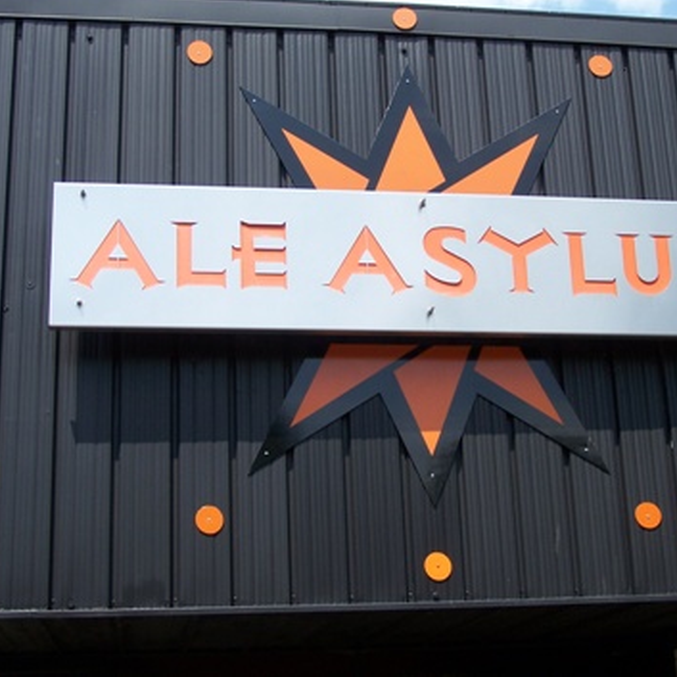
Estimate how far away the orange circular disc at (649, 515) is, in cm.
734.8
